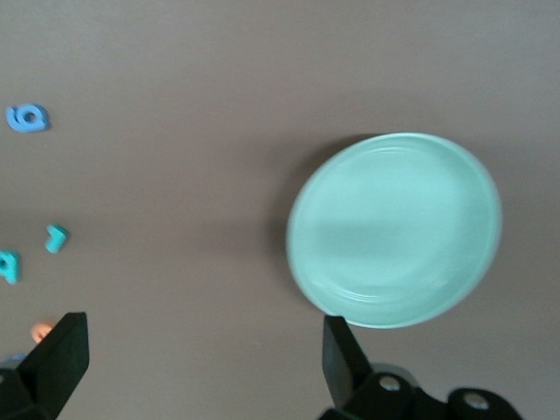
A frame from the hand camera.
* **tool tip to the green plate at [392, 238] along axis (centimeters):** 23.2
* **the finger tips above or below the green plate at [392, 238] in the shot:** below
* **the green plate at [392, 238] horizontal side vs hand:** right
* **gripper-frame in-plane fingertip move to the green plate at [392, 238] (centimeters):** 17.0 to the right, then 2.7 down
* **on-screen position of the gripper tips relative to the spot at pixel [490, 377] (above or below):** above
